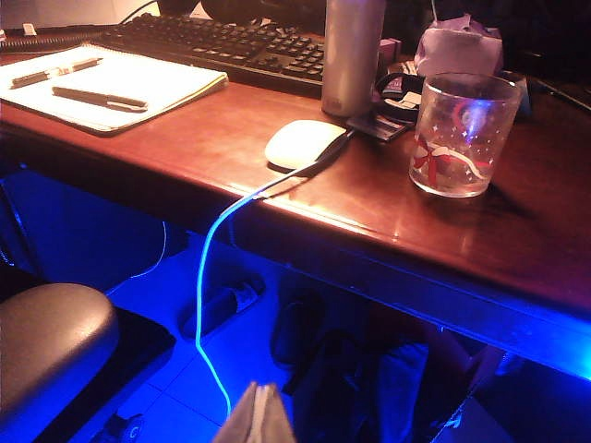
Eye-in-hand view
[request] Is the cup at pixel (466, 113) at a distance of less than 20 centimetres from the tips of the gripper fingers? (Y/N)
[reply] N
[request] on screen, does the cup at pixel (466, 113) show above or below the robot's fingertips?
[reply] above
